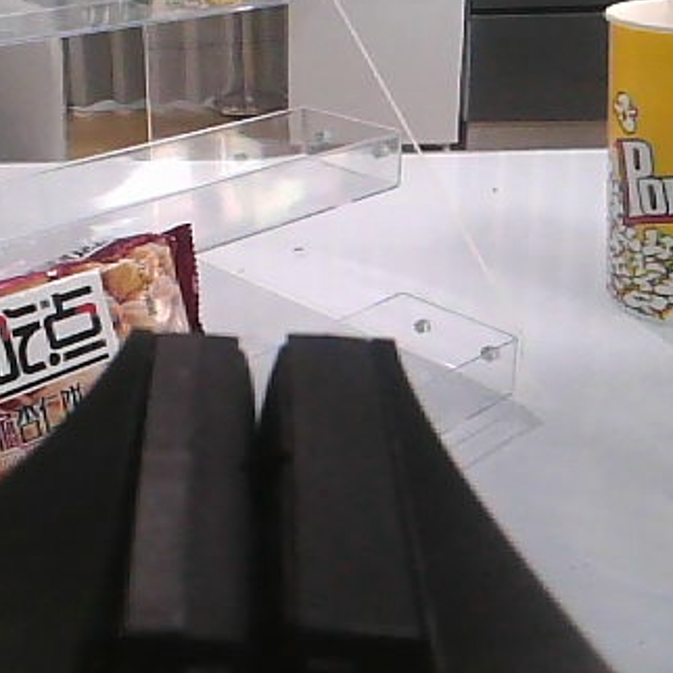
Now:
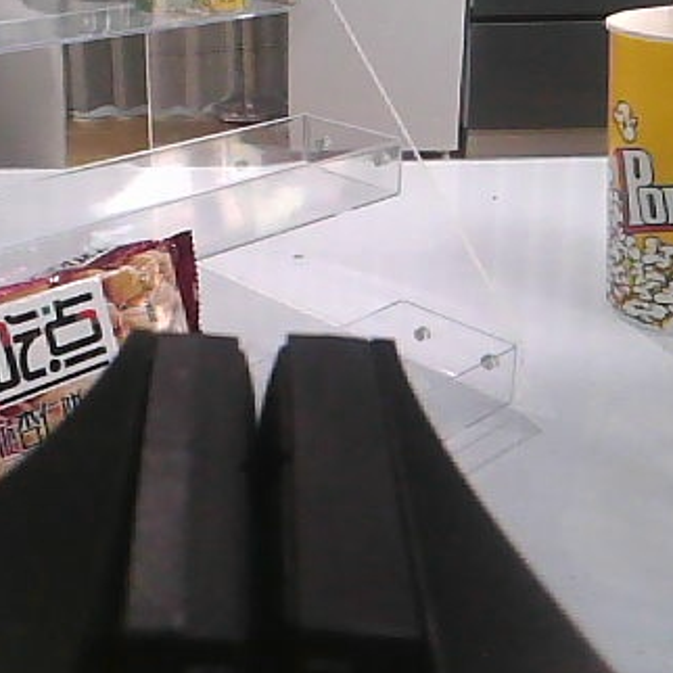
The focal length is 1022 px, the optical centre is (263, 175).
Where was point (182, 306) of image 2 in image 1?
[182, 299]
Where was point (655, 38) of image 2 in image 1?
[655, 29]
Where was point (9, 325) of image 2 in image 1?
[8, 318]
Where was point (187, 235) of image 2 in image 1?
[186, 228]
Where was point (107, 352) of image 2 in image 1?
[107, 345]
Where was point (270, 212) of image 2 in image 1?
[270, 204]
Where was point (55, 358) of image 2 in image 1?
[54, 352]
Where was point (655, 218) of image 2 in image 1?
[655, 209]
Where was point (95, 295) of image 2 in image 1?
[94, 289]
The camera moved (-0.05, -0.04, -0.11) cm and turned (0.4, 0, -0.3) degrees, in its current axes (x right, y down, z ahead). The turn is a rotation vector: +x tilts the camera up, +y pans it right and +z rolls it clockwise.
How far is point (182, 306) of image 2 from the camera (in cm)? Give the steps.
In image 1: (182, 299)
Lens distortion: small
Corrected for the turn = (182, 299) rotated by (-0.4, 0, 0.3) degrees = (181, 306)
Disparity in x = 181 - 182 = -1 px, too small to triangulate
Depth: about 41.0 cm
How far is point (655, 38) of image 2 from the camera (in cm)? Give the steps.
In image 1: (655, 29)
Lens distortion: small
Corrected for the turn = (655, 29) rotated by (-0.4, 0, 0.3) degrees = (655, 38)
Disparity in x = 655 - 655 = 0 px, too small to triangulate
Depth: about 55.4 cm
